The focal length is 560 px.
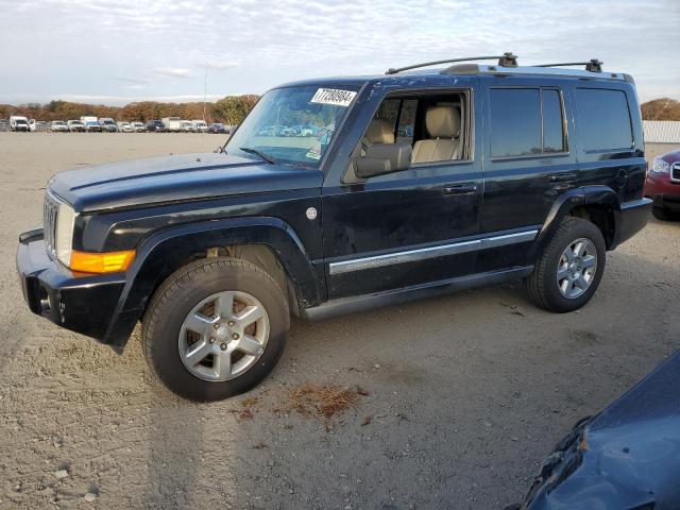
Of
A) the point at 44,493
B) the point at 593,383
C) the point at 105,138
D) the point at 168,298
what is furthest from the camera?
the point at 105,138

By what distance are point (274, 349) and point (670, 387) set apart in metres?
2.31

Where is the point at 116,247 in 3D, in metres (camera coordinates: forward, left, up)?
(3.01, 1.20, 0.04)

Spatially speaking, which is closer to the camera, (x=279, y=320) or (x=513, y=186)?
(x=279, y=320)

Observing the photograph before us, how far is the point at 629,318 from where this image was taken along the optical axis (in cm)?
491

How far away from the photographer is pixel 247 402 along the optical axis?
3.46 metres

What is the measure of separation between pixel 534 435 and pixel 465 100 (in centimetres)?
240

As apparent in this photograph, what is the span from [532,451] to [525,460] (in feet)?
0.35

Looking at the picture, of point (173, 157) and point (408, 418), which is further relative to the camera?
point (173, 157)

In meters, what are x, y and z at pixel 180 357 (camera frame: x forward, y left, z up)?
(3.26, 0.93, -0.60)

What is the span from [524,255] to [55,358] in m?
3.64

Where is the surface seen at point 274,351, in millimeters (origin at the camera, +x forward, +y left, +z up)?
(3570, 416, -612)

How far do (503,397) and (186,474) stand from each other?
1952 mm

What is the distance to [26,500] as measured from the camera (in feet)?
8.41

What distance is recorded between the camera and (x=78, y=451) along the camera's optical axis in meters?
2.95

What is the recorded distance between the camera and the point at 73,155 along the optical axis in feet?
73.8

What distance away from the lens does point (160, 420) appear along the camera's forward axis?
3.25 m

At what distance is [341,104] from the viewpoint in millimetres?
3836

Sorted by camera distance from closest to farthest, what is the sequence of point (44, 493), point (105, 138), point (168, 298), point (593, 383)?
1. point (44, 493)
2. point (168, 298)
3. point (593, 383)
4. point (105, 138)

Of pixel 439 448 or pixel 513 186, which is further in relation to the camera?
pixel 513 186

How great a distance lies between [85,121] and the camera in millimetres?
68250

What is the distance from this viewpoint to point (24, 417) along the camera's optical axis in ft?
10.6

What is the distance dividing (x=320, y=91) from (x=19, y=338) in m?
2.91
